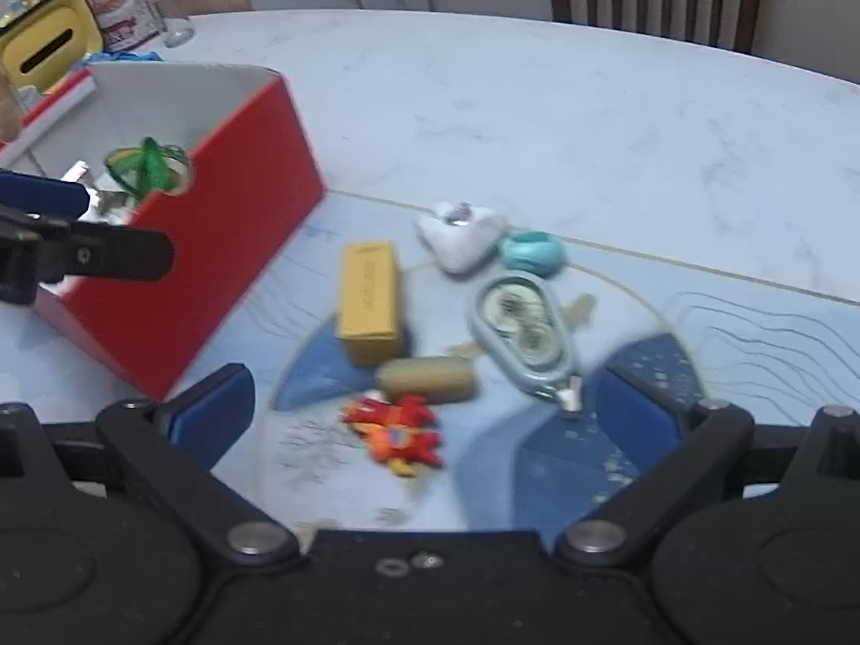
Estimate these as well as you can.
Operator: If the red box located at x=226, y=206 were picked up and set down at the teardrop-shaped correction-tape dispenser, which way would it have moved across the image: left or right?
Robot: right
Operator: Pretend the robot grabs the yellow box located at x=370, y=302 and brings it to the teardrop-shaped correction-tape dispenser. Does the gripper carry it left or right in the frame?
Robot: right
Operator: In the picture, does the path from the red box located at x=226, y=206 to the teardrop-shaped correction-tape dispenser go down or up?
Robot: down
